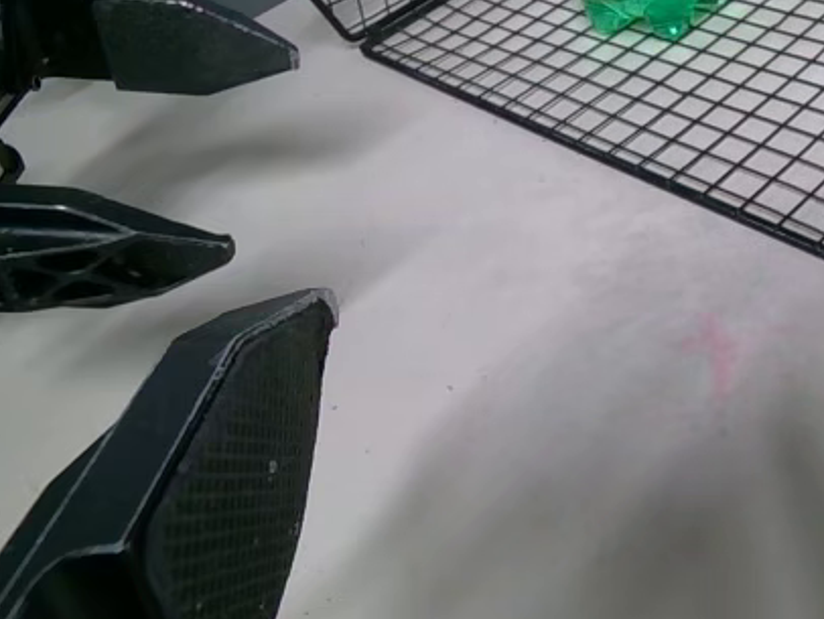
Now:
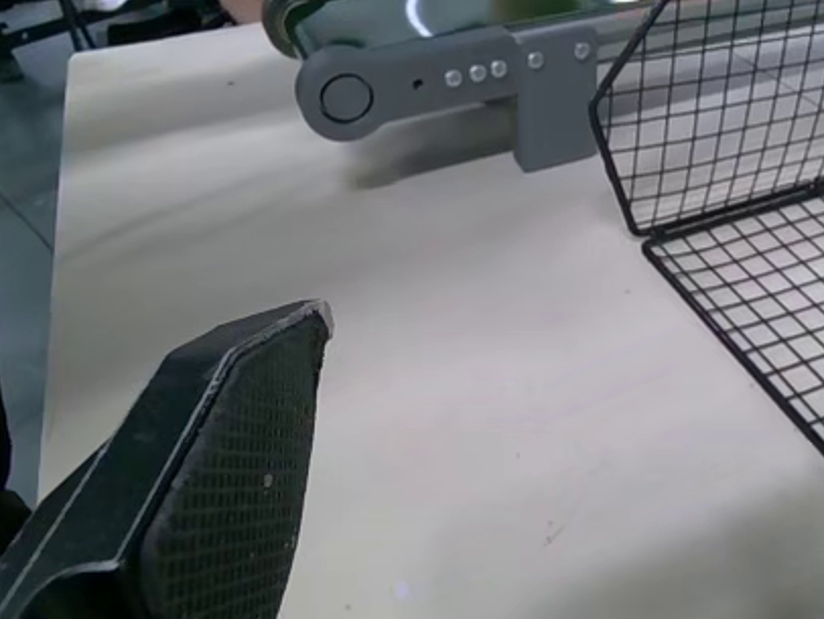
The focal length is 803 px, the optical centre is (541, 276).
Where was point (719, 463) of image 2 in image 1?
[482, 186]
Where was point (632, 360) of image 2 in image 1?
[376, 138]
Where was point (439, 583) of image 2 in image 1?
hidden
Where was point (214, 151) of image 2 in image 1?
out of view
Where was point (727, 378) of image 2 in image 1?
[471, 121]
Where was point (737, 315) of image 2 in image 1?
[467, 70]
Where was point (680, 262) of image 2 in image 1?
[401, 48]
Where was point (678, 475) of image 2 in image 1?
[447, 209]
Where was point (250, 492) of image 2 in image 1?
on the gripper
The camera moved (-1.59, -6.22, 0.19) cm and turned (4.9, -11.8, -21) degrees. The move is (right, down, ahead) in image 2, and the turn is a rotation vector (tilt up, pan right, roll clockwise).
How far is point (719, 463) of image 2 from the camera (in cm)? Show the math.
In image 1: (482, 186)
Lens distortion: small
Corrected for the turn = (482, 186) rotated by (-4.9, 11.8, 21) degrees = (668, 268)
Parallax in y = 268 - 463 = -195 px
Pixels from centre = 268 - 276 = -8 px
Depth = (focal length · move down - pixels from centre · move ahead) / parallax = (803 · (-6.22) - (-8) · 0.19) / (-195) = (-4994.66 - (-1.52)) / (-195) = -4993.14 / (-195) = 25.6 cm
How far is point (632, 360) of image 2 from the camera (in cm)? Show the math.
In image 1: (376, 138)
Lens distortion: small
Corrected for the turn = (376, 138) rotated by (-4.9, 11.8, 21) degrees = (587, 189)
Parallax in y = 189 - 360 = -171 px
Pixels from centre = 189 - 276 = -87 px
Depth = (focal length · move down - pixels from centre · move ahead) / parallax = (803 · (-6.22) - (-87) · 0.19) / (-171) = (-4994.66 - (-16.53)) / (-171) = -4978.13 / (-171) = 29.1 cm
